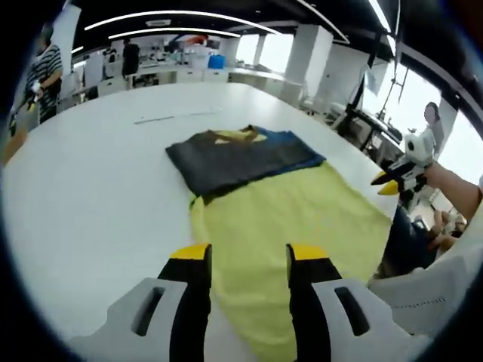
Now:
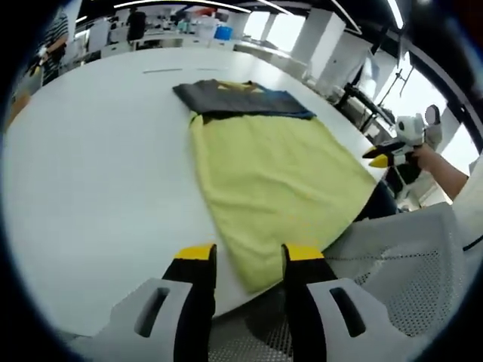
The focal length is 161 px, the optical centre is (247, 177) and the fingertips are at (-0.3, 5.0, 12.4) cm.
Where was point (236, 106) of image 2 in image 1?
[240, 173]
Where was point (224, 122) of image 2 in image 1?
[228, 198]
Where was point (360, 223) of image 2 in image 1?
[378, 282]
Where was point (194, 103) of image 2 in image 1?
[192, 179]
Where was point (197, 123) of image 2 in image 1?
[197, 208]
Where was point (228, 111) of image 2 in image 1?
[231, 183]
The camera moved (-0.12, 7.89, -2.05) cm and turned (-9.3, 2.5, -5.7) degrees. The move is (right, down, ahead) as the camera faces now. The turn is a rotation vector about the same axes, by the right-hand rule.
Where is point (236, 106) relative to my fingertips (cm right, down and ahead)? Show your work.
In image 1: (240, 173)
Lens distortion: too large to triangulate
Depth by eye ≈ 28.1 cm
Right of the camera ≈ -2.1 cm
Down from the camera ≈ -13.4 cm
From the fingertips = (right, down, depth) - fingertips = (-2.1, -13.4, 28.1) - (-0.3, 5.0, 12.4) = (-1.8, -18.4, 15.7) cm
Is that point where the fingertips would close? no
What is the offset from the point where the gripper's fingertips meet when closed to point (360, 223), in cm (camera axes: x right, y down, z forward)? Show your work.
In image 1: (378, 282)
Lens distortion: too large to triangulate
Depth by eye ≈ 19.1 cm
Right of the camera ≈ 17.0 cm
Down from the camera ≈ 7.0 cm
From the fingertips = (right, down, depth) - fingertips = (17.0, 7.0, 19.1) - (-0.3, 5.0, 12.4) = (17.3, 2.0, 6.7) cm
Is that point where the fingertips would close? no
